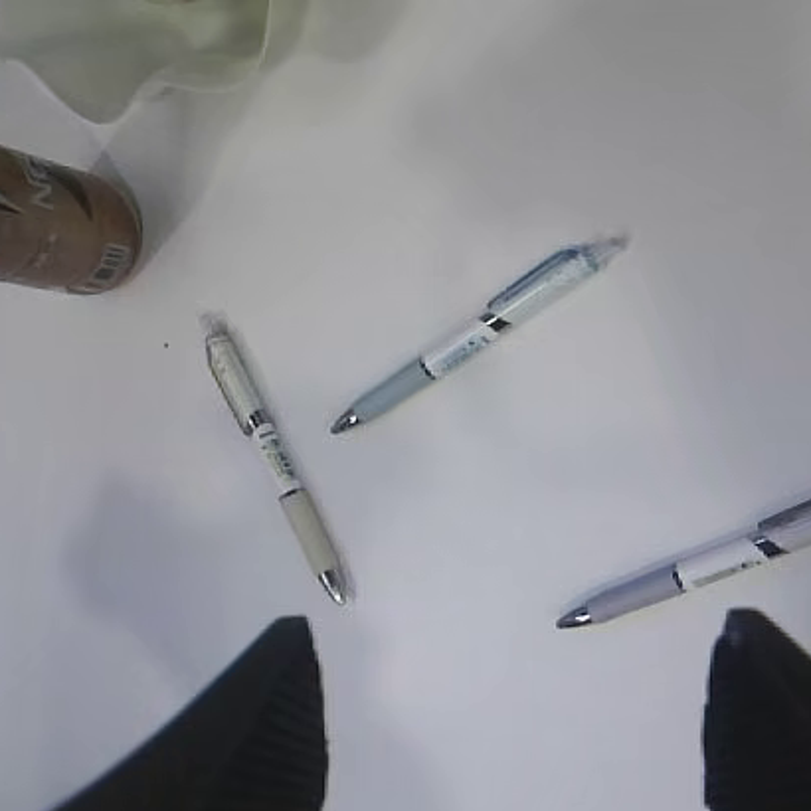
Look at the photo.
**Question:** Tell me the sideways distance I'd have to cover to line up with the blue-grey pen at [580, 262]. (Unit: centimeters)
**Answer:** 3.5 cm right

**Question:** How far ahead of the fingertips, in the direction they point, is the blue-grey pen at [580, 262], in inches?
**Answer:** about 11.1 in

